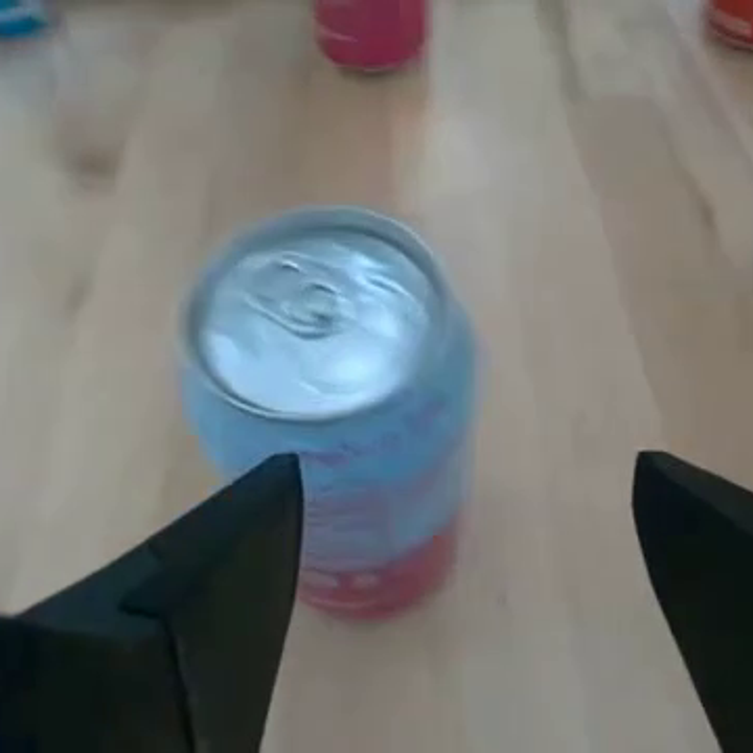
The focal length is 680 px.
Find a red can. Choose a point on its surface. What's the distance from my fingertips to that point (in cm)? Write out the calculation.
Where the fingertips would meet: pixel (463, 493), depth ≈ 10.9 cm
Red can: pixel (373, 34), depth ≈ 36.3 cm
Ahead = object depth − fingertip depth = 36.3 − 10.9 = 25.4 cm
Right of the fingertips ≈ -2.3 cm
Down from the fingertips ≈ -20.2 cm
Straight-line distance = √(ahead² + right² + down²) = √(25.4² + (-2.3)² + (-20.2)²) = 32.5 cm
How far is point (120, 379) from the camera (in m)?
0.28
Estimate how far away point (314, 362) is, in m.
0.13
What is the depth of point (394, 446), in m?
0.13
